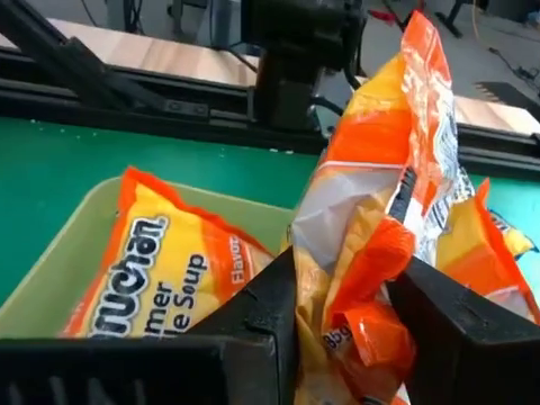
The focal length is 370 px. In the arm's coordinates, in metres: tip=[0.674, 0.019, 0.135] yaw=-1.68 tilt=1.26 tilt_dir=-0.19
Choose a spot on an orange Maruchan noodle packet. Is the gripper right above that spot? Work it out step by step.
Orange Maruchan noodle packet: pixel (408, 147)
Where the gripper would land: (350, 261)
Error right in the image ≈ 0.004 m
Error up in the image ≈ 0.008 m
Image right, in the arm's axes = (cos(yaw), sin(yaw)) = (cos(-1.68), sin(-1.68)) = (-0.109, -0.994)
Image up, in the arm's axes = (-sin(yaw), cos(yaw)) = (0.994, -0.109)
Move = error right × image right + error up × image up = 0.004 × (-0.109, -0.994) + 0.008 × (0.994, -0.109) = (0.008, -0.005) m
Target = tip + move = (0.674, 0.019) + (0.008, -0.005) = (0.682, 0.014) m
Distance to move = √(0.008² + (-0.005)²) = 0.009 m
Lined up (within 0.02 m)? 0.009 < 0.02, so yes
